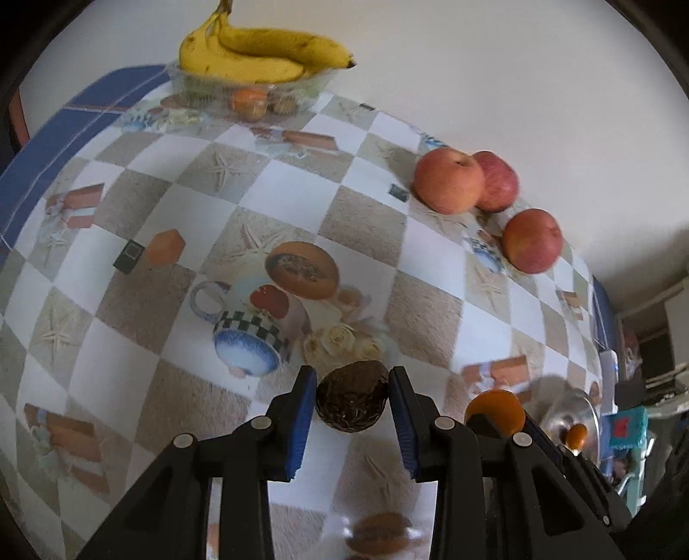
[request] Check whether the distance from the camera to the spot at pixel (145, 445) is below 8.4cm.
A) Yes
B) No
[reply] B) No
[request] What's the z-distance of the spot at pixel (225, 324) from the camera?
A) 9cm
B) 15cm
C) 25cm
[reply] B) 15cm
[request] distance camera the spot at pixel (426, 167)
A) 22cm
B) 5cm
C) 10cm
D) 47cm
[reply] A) 22cm
[request] Distance of the spot at pixel (174, 171) from the lens?
A) 17cm
B) 37cm
C) 8cm
D) 4cm
[reply] A) 17cm
[request] How far off is the spot at pixel (429, 278) from whoever took this picture?
A) 39cm
B) 11cm
C) 21cm
[reply] C) 21cm
[request] Could you estimate how far the spot at pixel (442, 390) is from the camera?
A) 19cm
B) 32cm
[reply] A) 19cm
[request] More than 7cm between the camera and the spot at pixel (227, 218)?
A) Yes
B) No
[reply] A) Yes
